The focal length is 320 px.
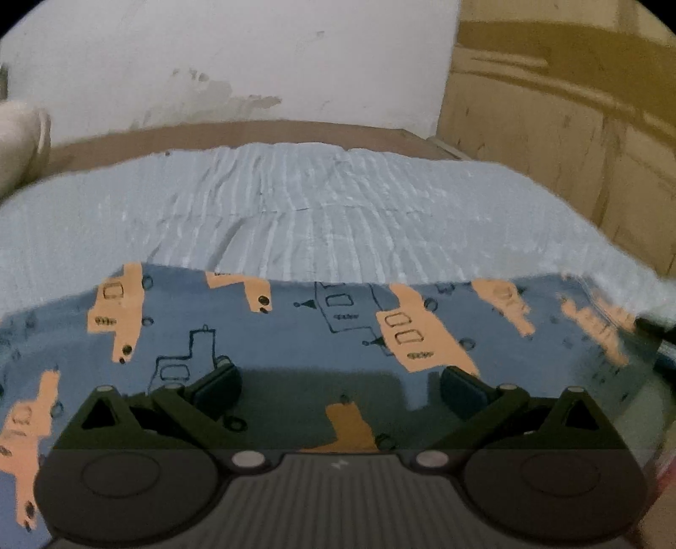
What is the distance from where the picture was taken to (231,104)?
1.094 metres

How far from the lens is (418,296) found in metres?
0.217

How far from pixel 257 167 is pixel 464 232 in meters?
0.309

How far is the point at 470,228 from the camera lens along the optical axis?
363 millimetres

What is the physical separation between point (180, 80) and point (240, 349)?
1.368 m

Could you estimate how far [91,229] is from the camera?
0.899 ft

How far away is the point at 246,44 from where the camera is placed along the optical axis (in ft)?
3.059

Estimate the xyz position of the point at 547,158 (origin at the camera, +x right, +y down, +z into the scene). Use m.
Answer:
(0.616, -0.400, 0.718)

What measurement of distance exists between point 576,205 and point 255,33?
1.305 meters

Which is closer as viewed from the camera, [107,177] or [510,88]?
[107,177]

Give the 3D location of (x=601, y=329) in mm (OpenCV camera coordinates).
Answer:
(237, 33, 210)

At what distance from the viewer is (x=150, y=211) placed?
12.37 inches

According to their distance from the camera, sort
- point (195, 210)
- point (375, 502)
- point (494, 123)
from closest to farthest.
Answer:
1. point (375, 502)
2. point (195, 210)
3. point (494, 123)

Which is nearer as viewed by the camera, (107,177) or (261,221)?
(261,221)

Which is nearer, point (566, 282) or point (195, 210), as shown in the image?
point (566, 282)

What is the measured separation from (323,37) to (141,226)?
1.212 m

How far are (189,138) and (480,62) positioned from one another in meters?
1.127

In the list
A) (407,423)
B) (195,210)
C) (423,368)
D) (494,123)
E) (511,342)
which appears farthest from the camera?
(494,123)

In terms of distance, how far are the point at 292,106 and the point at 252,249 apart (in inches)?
46.48

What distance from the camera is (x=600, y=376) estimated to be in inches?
6.59

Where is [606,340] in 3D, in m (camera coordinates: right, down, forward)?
(0.232, 0.042, 0.198)

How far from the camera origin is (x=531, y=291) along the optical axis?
239mm

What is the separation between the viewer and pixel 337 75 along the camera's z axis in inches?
43.36
